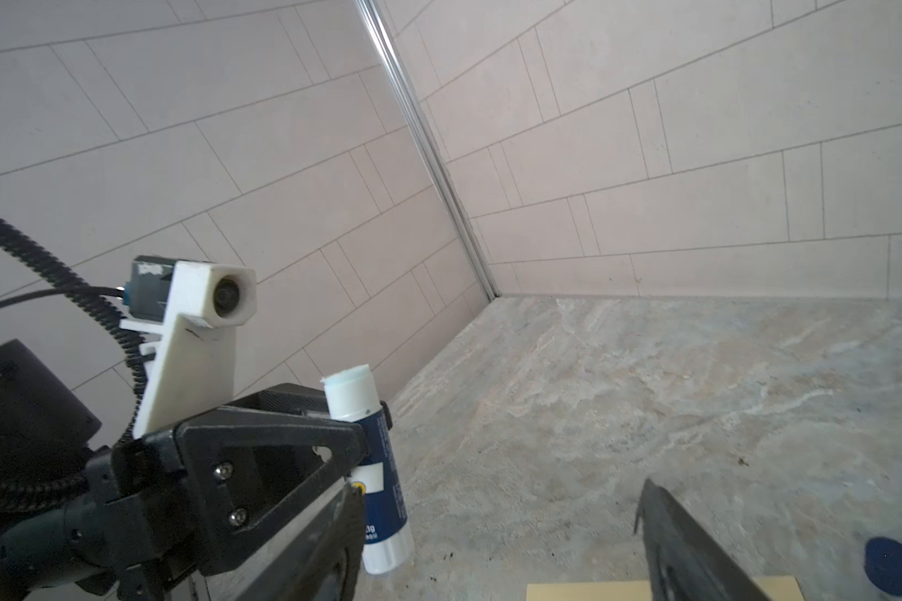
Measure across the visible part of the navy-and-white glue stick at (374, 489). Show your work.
Physical size ≈ 9.5 cm
Edge pixels: (347, 369), (392, 569)
Apparent size = √((392 − 347)² + (569 − 369)²) = 205 px
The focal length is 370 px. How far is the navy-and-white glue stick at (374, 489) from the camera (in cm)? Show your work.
Distance = focal length × physical size ÷ apparent size = 370 × 9.5 ÷ 205 = 17.1 cm
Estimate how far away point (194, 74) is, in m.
0.594
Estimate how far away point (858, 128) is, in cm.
42.3
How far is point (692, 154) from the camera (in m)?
0.543
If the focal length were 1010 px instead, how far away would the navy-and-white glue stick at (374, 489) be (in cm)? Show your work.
Distance = focal length × physical size ÷ apparent size = 1010 × 9.5 ÷ 205 = 46.8 cm
